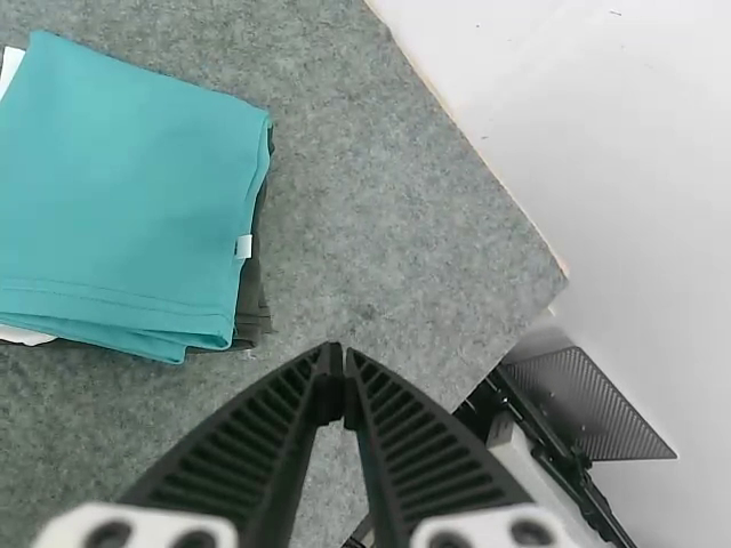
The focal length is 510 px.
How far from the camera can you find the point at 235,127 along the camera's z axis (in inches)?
12.49

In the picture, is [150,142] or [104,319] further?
[150,142]

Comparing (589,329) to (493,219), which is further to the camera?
(589,329)

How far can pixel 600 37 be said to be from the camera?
623 mm

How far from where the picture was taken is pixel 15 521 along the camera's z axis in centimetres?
26.7

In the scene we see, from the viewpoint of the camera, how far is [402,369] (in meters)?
0.396

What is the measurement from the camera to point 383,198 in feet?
1.416

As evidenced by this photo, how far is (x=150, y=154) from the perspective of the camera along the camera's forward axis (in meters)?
0.295

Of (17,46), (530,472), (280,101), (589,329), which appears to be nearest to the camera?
(17,46)

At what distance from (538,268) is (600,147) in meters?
0.318

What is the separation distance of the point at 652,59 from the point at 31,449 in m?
0.695

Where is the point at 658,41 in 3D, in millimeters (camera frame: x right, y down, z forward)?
(320, -266, 587)

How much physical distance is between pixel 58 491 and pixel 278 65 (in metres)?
0.335

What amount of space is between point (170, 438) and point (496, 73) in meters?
0.645

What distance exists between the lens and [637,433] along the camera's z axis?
100.0cm

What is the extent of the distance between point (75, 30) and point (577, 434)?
1126mm

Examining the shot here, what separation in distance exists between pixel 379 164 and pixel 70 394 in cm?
28.0

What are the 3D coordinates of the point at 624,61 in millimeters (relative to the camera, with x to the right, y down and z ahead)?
(297, -257, 622)

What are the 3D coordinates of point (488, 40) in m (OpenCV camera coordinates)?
(0.151, -0.319, 0.704)

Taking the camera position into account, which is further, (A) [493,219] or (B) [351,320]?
(A) [493,219]

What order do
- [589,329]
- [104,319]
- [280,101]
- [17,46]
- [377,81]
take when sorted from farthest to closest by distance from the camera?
[589,329] → [377,81] → [280,101] → [17,46] → [104,319]

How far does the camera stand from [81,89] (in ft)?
0.959

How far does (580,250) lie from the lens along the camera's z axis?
831 mm
